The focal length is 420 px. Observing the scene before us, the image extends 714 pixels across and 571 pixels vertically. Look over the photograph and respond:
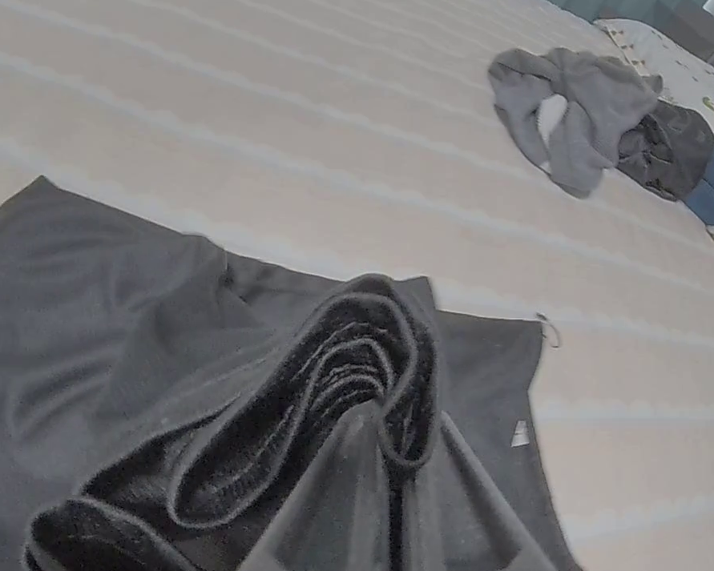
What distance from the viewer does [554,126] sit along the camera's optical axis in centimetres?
40.2

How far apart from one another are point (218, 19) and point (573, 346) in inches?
17.60

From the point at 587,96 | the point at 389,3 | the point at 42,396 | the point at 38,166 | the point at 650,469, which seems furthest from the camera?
the point at 389,3

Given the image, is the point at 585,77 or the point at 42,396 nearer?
the point at 42,396

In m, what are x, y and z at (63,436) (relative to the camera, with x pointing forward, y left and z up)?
(0.156, 0.122, -0.068)

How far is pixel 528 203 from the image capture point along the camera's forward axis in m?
0.364

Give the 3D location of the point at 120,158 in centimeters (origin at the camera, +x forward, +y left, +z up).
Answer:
(24.9, 15.9, 7.8)

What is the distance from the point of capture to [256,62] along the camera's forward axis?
34.3cm

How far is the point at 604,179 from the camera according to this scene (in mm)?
444

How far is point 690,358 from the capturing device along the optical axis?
1.079 ft

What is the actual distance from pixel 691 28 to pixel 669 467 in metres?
1.574

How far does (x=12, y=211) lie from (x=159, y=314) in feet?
0.405

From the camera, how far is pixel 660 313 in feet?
1.138

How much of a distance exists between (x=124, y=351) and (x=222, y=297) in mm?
54

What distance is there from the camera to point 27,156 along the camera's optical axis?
0.735 ft

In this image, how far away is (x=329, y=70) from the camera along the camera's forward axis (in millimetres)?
373

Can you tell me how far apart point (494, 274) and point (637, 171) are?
34.6cm

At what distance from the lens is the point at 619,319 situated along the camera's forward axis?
32.4 centimetres

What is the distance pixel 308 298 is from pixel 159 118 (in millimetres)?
178

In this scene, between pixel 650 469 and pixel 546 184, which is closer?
pixel 650 469

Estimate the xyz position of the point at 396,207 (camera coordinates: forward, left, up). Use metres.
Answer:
(0.308, -0.029, 0.057)

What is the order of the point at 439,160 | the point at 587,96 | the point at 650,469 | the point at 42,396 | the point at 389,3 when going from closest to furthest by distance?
the point at 42,396 < the point at 650,469 < the point at 439,160 < the point at 587,96 < the point at 389,3

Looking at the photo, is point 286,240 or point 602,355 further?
point 602,355
